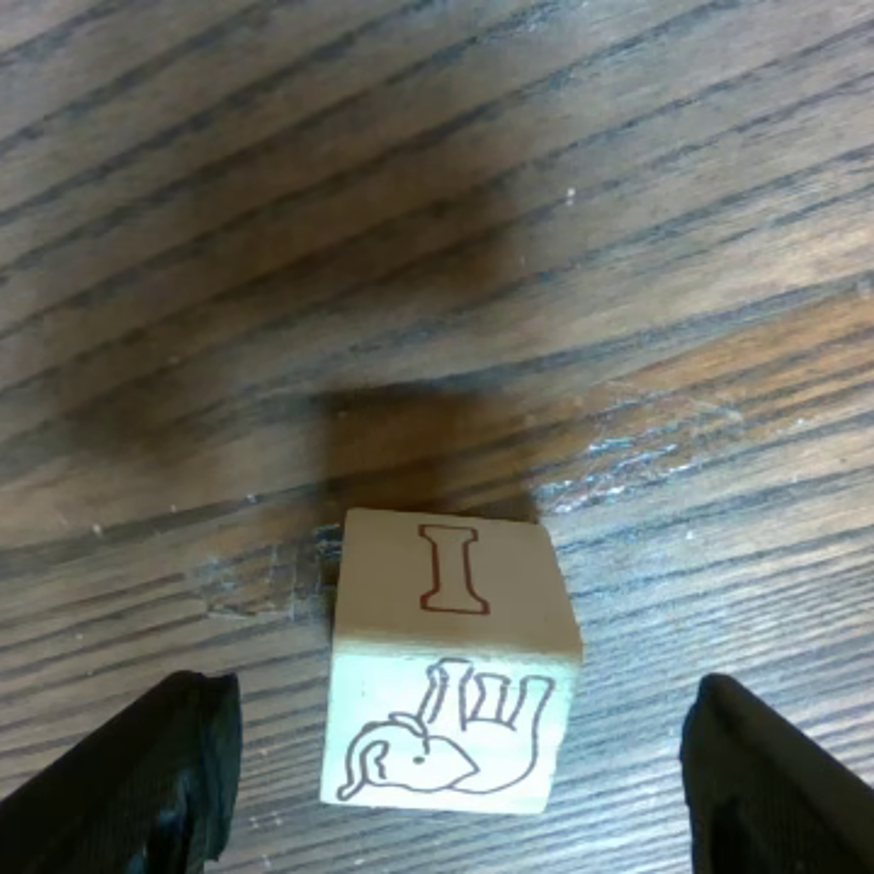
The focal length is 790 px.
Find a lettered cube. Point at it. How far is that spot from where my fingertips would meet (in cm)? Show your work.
Where the fingertips would meet: at (427, 717), depth ≈ 9.5 cm
Lettered cube: at (445, 656), depth ≈ 9.3 cm
Forward = object depth - fingertip depth = 9.3 - 9.5 = -0.2 cm
Right of the fingertips ≈ 0.2 cm
Down from the fingertips ≈ -0.8 cm
Total distance = sqrt(forward^2 + right^2 + down^2) = sqrt((-0.2)^2 + 0.2^2 + (-0.8)^2) = 0.8 cm
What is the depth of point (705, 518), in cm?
12.4
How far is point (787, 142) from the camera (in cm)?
10.2
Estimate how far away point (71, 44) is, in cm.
9.4
